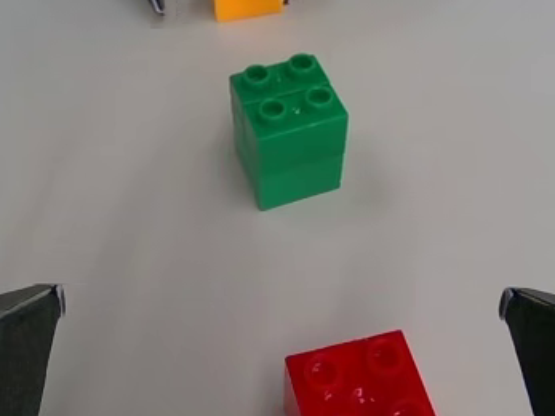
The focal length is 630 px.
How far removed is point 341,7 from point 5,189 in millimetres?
164

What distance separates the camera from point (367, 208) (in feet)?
0.73

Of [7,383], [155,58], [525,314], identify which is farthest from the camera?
[155,58]

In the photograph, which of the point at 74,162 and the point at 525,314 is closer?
the point at 525,314

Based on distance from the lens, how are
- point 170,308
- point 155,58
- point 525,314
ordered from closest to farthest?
point 525,314 < point 170,308 < point 155,58

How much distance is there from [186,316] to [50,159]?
90 mm

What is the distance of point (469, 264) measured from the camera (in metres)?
0.21

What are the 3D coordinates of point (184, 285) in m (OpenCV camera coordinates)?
(-0.030, 0.026, 0.205)

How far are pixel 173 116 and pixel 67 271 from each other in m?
0.08

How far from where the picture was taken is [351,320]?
19.5 centimetres

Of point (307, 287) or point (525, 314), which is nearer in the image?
point (525, 314)

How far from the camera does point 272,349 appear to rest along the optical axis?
18.9 cm

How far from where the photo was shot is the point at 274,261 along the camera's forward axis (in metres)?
0.21

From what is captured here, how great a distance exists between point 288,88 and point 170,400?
0.10 metres

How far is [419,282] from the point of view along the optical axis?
20.3cm

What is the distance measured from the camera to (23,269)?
209mm

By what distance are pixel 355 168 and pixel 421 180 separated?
0.02m

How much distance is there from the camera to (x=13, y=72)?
275 mm

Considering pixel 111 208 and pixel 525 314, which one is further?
pixel 111 208

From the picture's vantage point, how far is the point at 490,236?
214 mm

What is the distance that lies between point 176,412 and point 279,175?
0.270 feet

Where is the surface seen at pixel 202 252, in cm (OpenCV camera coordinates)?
(-2.6, 1.5, 21.3)

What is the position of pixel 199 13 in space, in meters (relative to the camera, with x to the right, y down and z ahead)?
(-0.036, -0.088, 0.292)
